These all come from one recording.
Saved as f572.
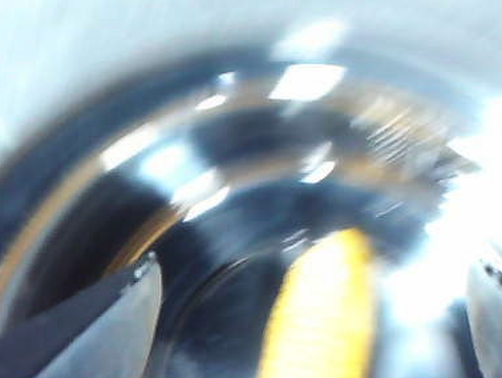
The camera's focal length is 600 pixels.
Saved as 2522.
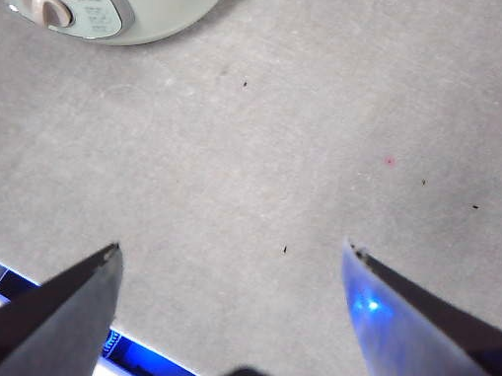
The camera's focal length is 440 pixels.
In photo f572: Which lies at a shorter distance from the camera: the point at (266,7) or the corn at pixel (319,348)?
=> The corn at pixel (319,348).
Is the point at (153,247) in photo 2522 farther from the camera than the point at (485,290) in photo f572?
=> Yes.
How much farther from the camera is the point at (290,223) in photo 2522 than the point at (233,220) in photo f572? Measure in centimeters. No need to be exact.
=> 14 cm.
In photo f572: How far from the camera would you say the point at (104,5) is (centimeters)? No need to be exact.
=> 36 cm.
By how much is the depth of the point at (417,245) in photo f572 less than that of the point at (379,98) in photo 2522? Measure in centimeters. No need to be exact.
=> 18 cm.
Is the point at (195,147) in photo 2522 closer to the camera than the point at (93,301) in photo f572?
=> No.
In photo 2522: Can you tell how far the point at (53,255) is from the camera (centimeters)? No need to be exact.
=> 39 cm.
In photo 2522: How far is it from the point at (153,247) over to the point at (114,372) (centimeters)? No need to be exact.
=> 11 cm.
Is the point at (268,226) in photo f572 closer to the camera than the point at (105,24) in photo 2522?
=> Yes.
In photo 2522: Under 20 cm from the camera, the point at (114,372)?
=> No.
